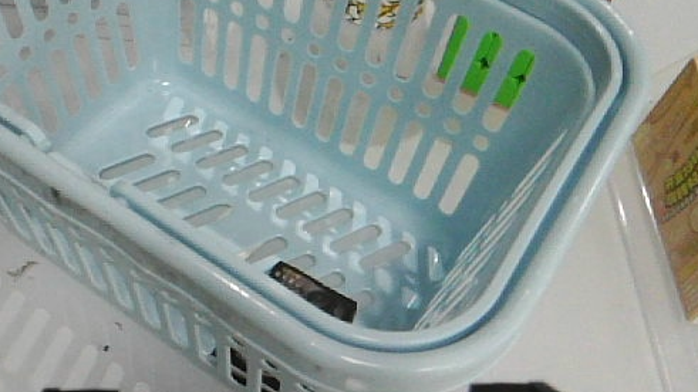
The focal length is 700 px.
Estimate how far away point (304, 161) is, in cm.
48.1
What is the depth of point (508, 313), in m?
0.231
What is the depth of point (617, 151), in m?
0.277
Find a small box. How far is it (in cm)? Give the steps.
Position in the image: (687, 141)
Edges: (686, 67), (686, 311)
Span in the image = 311 - 67 = 244 px
Physical span ≈ 16.1 cm
Depth = focal length × physical span / span in the image = 700 × 16.1 / 244 = 46.2 cm
